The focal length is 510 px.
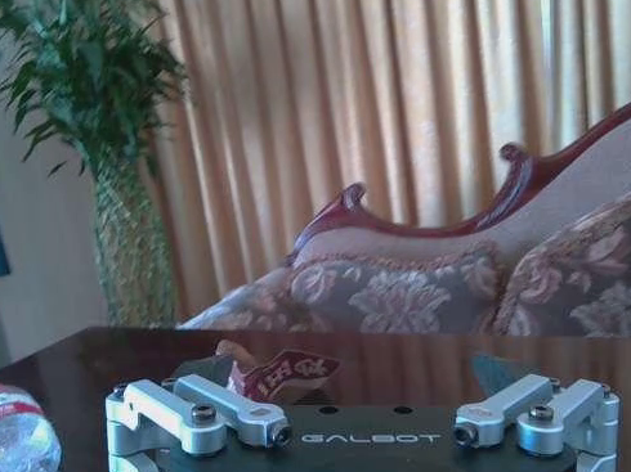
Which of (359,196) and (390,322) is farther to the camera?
(359,196)

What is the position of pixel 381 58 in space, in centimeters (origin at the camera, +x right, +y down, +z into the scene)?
(29.9, -79.9, 226.8)

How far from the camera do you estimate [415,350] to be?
0.590m

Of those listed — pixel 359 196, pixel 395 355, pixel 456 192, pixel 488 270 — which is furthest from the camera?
pixel 456 192

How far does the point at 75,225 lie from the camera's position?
115.24 inches

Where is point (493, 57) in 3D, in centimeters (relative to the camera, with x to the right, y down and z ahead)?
(73.9, -74.2, 207.2)

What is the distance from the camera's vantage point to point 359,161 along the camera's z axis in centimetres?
241.2

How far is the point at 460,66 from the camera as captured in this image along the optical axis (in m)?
2.141

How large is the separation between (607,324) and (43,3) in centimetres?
227.8

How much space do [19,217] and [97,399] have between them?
7.919 feet

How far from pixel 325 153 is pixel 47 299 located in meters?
1.689

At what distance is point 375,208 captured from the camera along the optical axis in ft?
7.931

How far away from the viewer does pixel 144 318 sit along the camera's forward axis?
2.300 m

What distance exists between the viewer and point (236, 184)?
2.690m

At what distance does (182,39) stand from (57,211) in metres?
1.170

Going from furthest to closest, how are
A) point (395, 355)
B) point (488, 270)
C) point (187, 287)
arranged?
point (187, 287)
point (488, 270)
point (395, 355)

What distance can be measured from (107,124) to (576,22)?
189.7 cm

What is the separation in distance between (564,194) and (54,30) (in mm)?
1928

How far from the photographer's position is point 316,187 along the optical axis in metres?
2.562

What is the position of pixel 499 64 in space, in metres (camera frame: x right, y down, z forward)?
(0.759, -0.708, 2.066)

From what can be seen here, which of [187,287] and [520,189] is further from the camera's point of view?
[187,287]

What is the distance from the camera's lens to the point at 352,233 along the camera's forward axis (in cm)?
188.1

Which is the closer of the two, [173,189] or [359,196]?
[359,196]
